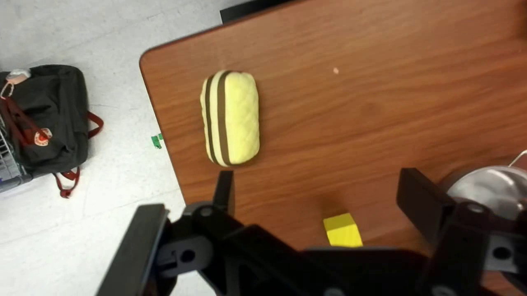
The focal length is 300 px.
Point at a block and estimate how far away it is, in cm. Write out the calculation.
Pixel: (344, 233)
Endpoints: (327, 236), (357, 228)
Span in the image = √((357 - 327)² + (236 - 228)²) = 31 px
Actual span ≈ 3.2 cm
Depth = focal length · actual span / span in the image = 300 · 3.2 / 31 = 31.0 cm
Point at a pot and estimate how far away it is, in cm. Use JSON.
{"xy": [487, 190], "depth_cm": 30.2}
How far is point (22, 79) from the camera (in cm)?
101.9
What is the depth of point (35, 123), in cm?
102.2
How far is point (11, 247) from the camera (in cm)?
122.2
